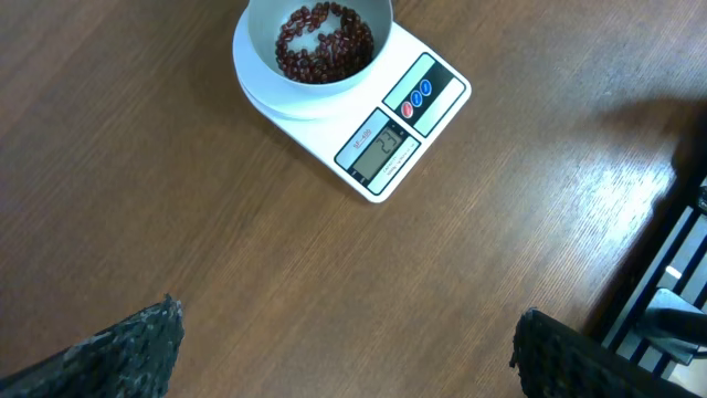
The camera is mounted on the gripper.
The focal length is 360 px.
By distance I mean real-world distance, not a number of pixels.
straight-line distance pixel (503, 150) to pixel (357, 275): 19.0 cm
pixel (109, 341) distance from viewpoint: 7.0 cm
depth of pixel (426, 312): 33.6 cm
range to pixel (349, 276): 34.3 cm
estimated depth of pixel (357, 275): 34.3 cm
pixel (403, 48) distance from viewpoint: 35.1 cm
